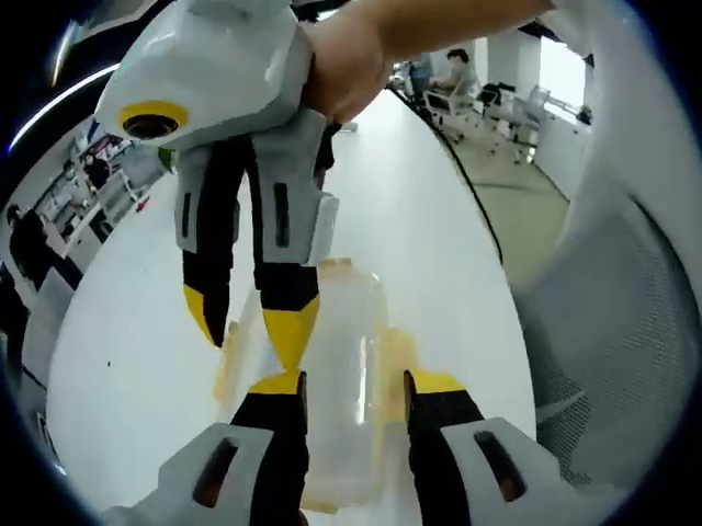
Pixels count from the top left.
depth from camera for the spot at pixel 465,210 about 32.7 centimetres
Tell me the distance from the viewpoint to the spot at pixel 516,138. about 236.3 centimetres
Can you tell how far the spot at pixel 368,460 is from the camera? about 13.9 centimetres
